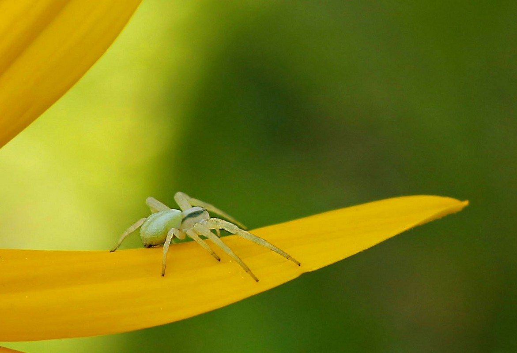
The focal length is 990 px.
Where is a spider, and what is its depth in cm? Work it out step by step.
Pixel: (192, 229)
Edges: (139, 220), (299, 263)
Span in pixels = √((299 − 139)² + (263 − 220)²) = 166 px
True span ≈ 1.2 cm
Depth = focal length × true span ÷ span in pixels = 990 × 1.2 ÷ 166 = 7.2 cm
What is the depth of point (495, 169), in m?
0.094
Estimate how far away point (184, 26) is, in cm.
9.4
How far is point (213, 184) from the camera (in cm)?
9.0
